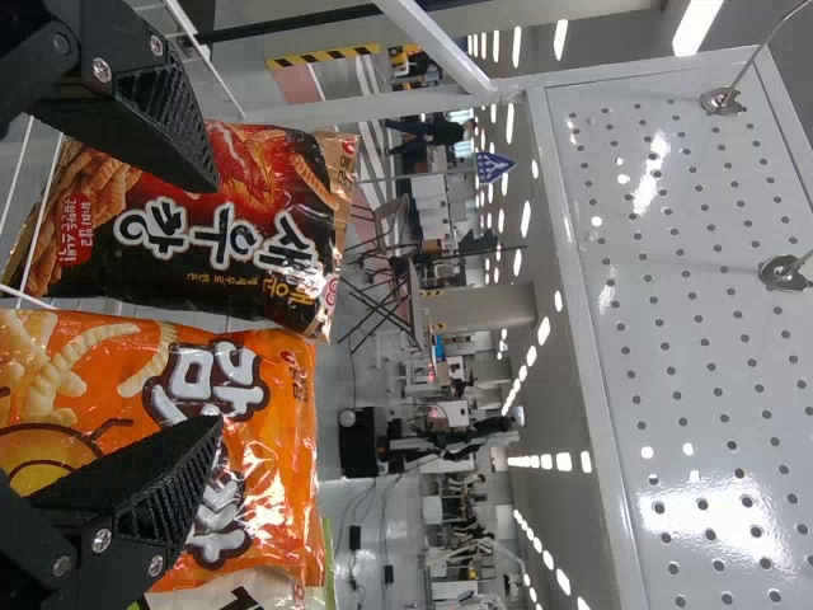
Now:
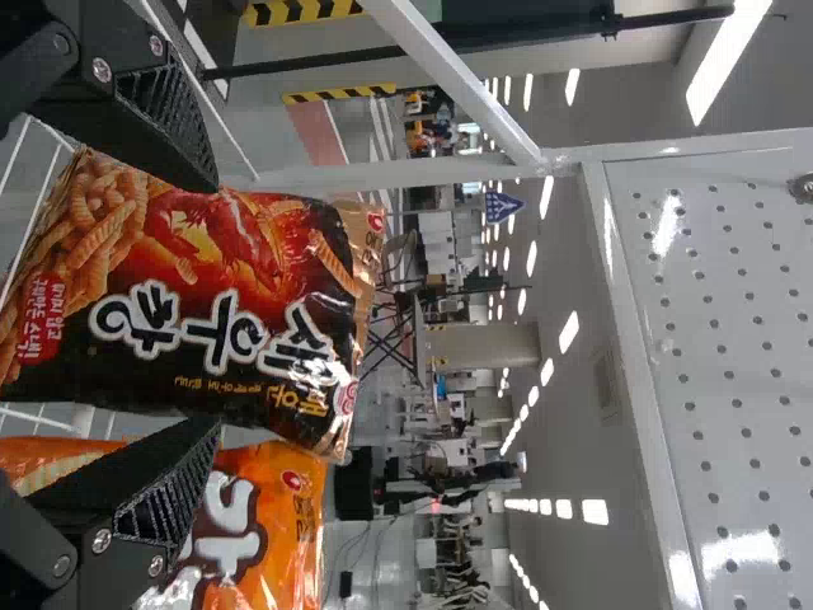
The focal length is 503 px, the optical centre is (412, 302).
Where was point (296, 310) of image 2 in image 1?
[283, 218]
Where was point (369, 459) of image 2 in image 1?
[371, 419]
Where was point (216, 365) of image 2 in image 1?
[220, 262]
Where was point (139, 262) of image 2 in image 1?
[150, 183]
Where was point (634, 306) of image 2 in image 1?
[567, 206]
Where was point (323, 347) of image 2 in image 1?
[307, 248]
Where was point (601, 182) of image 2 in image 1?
[542, 105]
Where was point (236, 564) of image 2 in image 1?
[246, 406]
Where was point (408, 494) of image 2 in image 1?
[411, 452]
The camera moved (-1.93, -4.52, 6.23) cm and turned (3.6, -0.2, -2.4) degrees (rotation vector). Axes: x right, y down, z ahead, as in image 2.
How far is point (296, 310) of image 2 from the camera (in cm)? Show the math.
Same point in image 1: (283, 218)
Lens distortion: small
Without the rotation = (283, 218) rotated by (-3.6, 0.2, 2.4) degrees = (289, 245)
Disparity in y = 245 - 310 = -65 px
Pixels from centre = 245 - 302 = -57 px
Depth = (focal length * move down - pixels from centre * move ahead) / disparity = (503 * (-4.52) - (-57) * 6.23) / (-65) = (-2273.56 - (-355.11)) / (-65) = -1918.45 / (-65) = 29.5 cm
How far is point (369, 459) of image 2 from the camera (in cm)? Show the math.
Same point in image 1: (371, 419)
Lens distortion: small
Without the rotation = (371, 419) rotated by (-3.6, 0.2, 2.4) degrees = (366, 451)
Disparity in y = 451 - 459 = -8 px, too small to triangulate
Depth: about 399.5 cm
